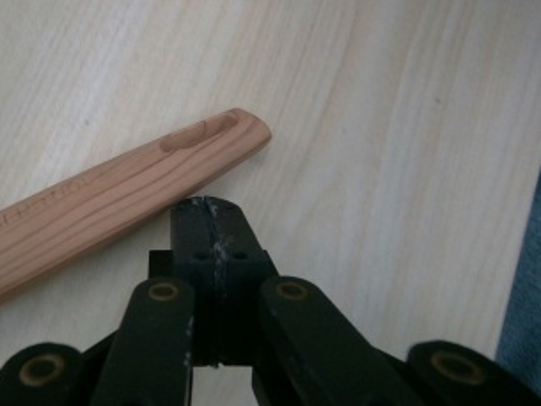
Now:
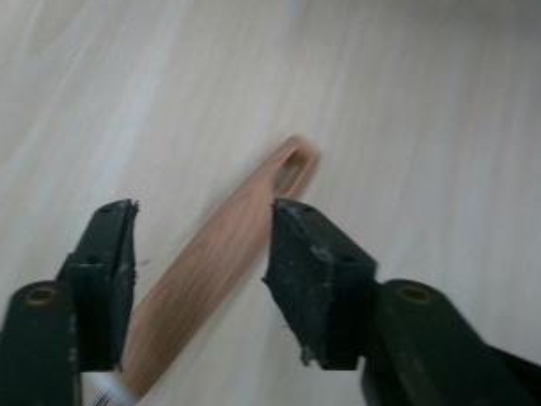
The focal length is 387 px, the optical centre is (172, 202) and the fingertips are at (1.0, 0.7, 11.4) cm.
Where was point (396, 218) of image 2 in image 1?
[309, 153]
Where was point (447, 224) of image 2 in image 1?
[374, 164]
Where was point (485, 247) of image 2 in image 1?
[416, 196]
